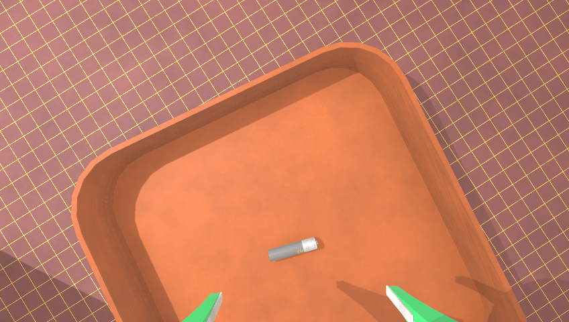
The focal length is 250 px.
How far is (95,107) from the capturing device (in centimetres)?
23.5

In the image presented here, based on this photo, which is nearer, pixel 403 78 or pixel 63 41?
pixel 403 78

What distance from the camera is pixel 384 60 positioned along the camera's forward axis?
19.5 centimetres

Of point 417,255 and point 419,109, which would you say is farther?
point 417,255

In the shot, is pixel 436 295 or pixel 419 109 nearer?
pixel 419 109

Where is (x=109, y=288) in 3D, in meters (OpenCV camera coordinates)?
(-0.134, 0.097, 0.190)

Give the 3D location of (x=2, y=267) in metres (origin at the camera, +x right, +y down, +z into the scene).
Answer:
(-0.262, 0.099, 0.230)

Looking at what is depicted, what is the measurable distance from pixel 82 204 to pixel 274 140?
0.16 meters

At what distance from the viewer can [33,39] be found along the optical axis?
9.27 inches

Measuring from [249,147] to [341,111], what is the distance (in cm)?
9.3

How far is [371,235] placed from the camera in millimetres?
231

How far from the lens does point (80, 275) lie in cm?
23.1

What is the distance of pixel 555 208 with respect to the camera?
23.7cm

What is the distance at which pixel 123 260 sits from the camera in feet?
0.71

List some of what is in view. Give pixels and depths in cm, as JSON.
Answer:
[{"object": "tray", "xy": [286, 184], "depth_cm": 23.2}, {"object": "battery", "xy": [292, 249], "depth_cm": 22.0}]

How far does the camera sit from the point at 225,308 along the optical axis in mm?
228

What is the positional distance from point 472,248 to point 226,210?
0.705 ft

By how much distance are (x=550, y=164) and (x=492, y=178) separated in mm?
58
